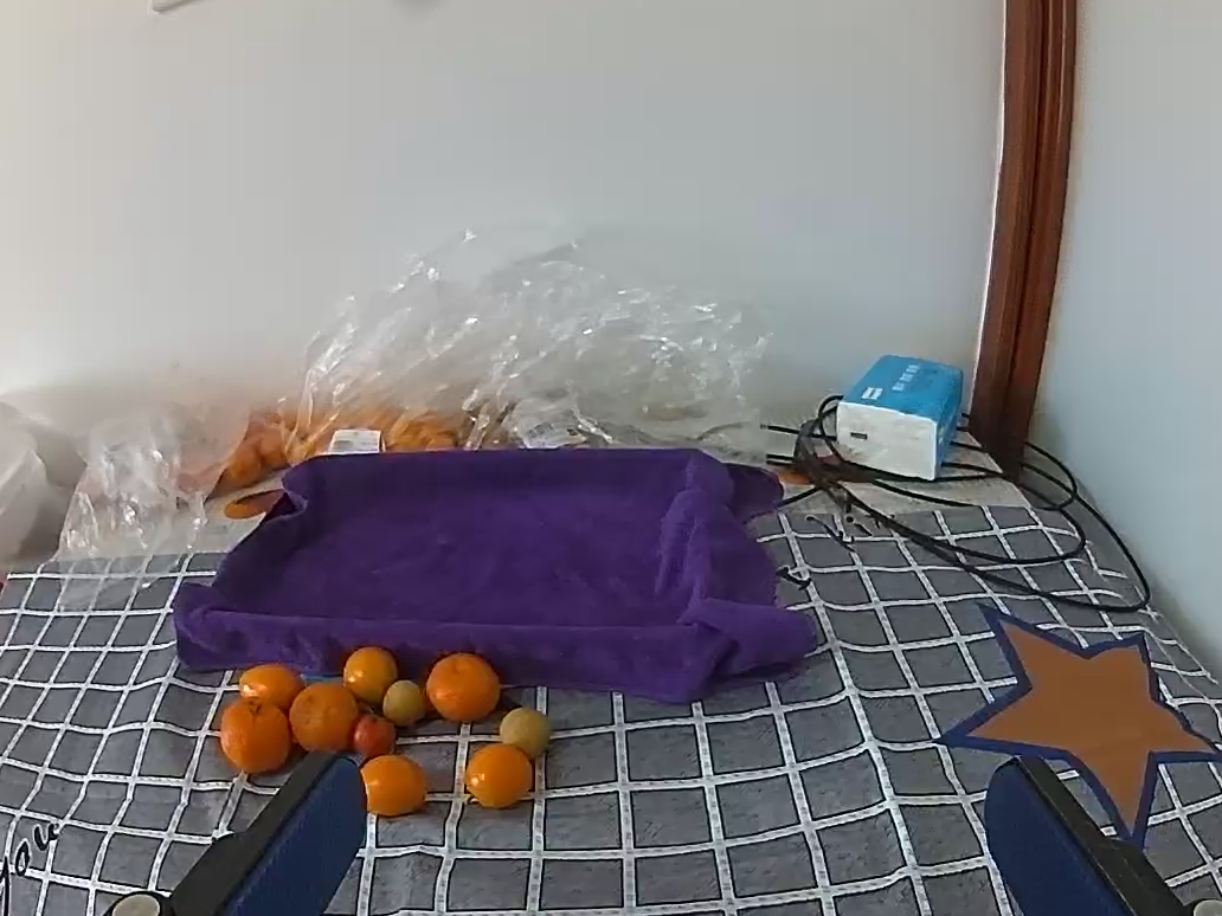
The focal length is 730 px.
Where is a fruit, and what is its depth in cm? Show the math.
Pixel: (461, 685)
Opposite edges: (437, 662), (488, 713)
Apparent size = sqrt((488 - 437)^2 + (713 - 662)^2) = 72 px
Real size: about 3.9 cm
Distance = focal length * real size / apparent size = 730 * 3.9 / 72 = 39.5 cm
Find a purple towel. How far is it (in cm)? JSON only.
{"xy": [586, 568], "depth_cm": 48.9}
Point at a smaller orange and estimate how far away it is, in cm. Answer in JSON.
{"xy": [494, 771], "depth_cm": 33.3}
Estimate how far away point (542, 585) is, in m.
0.47
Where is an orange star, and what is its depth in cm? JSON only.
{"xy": [1092, 707], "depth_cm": 37.5}
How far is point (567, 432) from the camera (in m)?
0.59
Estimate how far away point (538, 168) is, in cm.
58.7
